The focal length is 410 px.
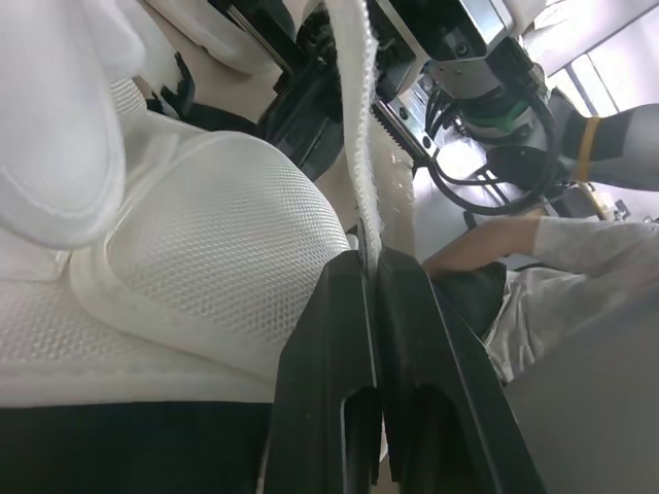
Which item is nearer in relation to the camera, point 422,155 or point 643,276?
point 422,155

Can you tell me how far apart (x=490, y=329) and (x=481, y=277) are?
133mm

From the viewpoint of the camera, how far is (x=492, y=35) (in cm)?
14.4

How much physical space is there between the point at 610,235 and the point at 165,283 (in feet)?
3.109

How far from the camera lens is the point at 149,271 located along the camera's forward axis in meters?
0.082

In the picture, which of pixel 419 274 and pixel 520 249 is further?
pixel 520 249

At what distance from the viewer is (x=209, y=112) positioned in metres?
0.172

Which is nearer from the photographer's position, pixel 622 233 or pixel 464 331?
pixel 464 331

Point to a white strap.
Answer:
(362,124)

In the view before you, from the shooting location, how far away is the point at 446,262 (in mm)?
923

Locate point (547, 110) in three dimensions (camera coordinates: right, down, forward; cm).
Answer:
(9.5, -6.0, 18.0)

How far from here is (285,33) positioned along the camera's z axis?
0.182 meters

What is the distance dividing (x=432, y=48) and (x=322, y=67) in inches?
1.82

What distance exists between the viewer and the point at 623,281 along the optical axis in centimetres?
81.8

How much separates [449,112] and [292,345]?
28.2 centimetres

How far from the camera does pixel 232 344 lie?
0.264 feet

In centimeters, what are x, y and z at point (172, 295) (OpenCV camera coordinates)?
(-3.1, 1.0, 8.1)

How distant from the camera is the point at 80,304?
78mm
